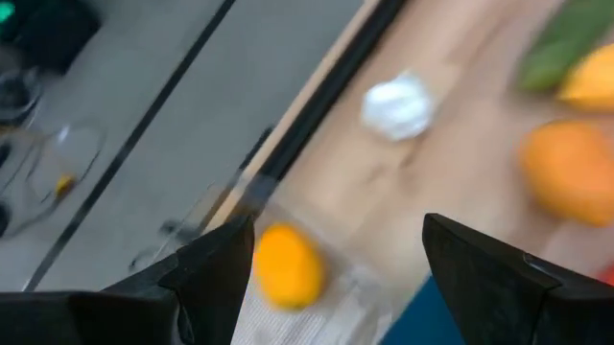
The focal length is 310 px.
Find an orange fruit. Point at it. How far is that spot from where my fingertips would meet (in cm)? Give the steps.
Where the fingertips would meet: at (338, 230), depth ≈ 11.0 cm
Orange fruit: at (286, 266), depth ≈ 24.6 cm
Forward = object depth − fingertip depth = 24.6 − 11.0 = 13.6 cm
Right of the fingertips ≈ -2.9 cm
Down from the fingertips ≈ 5.3 cm
Total distance = √(forward² + right² + down²) = √(13.6² + (-2.9)² + 5.3²) = 14.9 cm
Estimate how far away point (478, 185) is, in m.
0.27
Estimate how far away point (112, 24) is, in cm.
201.9
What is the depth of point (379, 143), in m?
0.31
